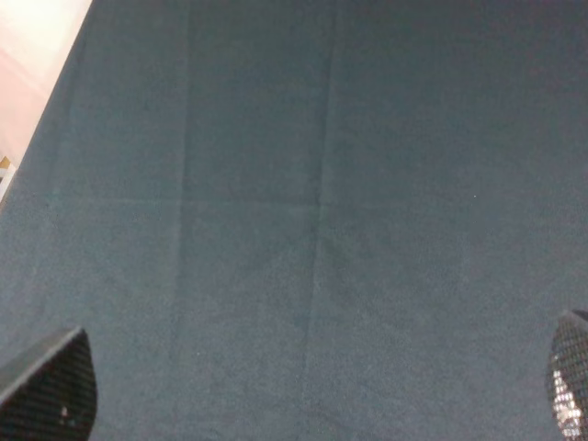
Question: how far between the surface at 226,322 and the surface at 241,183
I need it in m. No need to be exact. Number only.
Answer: 0.11

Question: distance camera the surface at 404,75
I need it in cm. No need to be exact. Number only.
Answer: 49

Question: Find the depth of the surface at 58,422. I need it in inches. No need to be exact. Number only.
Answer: 4

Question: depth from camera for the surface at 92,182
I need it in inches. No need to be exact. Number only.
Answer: 17

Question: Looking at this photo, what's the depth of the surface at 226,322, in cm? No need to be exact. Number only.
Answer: 38

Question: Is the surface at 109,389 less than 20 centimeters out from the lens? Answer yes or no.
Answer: no

